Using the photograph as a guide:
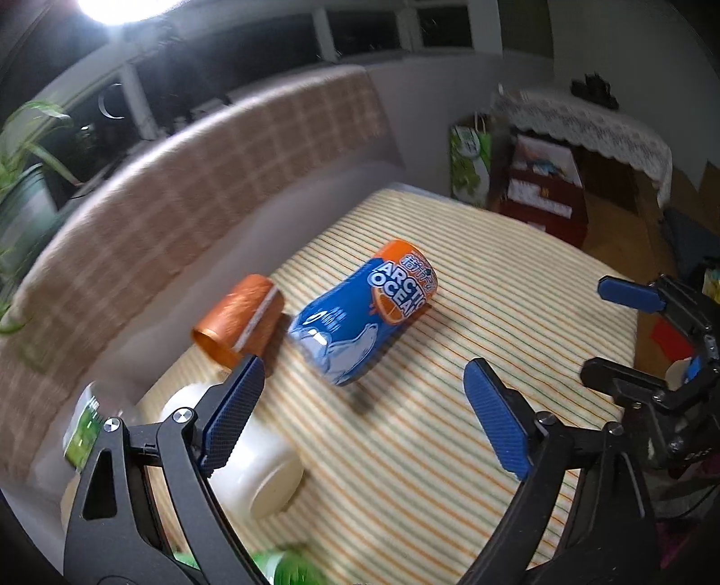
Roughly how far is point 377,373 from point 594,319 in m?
0.226

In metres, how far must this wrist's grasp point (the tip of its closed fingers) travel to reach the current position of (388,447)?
0.101

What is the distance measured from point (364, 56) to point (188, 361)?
5.153 ft

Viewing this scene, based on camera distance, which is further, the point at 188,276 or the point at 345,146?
the point at 345,146

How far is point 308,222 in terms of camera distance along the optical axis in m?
0.399

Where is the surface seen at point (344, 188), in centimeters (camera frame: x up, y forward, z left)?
(15.7, 42.9, 2.7)

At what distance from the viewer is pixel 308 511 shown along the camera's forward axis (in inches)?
5.98

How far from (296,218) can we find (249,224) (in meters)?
0.076

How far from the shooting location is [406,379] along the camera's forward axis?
21.5 cm

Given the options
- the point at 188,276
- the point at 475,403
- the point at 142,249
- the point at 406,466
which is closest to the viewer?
the point at 475,403

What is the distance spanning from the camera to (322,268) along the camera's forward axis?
323 millimetres

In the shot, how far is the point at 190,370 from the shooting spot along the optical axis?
0.254 m

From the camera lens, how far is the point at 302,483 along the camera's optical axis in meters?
0.168

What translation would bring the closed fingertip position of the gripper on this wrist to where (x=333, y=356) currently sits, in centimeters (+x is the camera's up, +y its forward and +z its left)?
(-1.3, 5.3, 1.9)

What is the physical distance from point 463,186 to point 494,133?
0.595 ft

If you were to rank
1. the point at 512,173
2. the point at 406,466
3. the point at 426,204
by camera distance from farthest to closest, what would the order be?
the point at 512,173, the point at 426,204, the point at 406,466

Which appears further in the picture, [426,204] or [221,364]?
[426,204]

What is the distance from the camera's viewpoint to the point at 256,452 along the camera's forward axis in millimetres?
136

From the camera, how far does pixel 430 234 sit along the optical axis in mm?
328

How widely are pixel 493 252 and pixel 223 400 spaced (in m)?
0.299

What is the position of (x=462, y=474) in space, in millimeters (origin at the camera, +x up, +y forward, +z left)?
(-135, 154, -72)

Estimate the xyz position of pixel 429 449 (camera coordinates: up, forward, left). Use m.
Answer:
(-0.120, 0.173, -0.050)

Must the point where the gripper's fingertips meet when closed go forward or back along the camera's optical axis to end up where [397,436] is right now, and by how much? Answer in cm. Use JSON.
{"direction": "forward", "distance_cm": 5.5}

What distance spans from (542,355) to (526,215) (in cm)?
50.3

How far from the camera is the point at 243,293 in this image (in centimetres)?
23.7

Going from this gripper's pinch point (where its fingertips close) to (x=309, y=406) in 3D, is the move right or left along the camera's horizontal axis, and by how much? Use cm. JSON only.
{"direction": "left", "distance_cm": 4.3}

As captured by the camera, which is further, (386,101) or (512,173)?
(512,173)
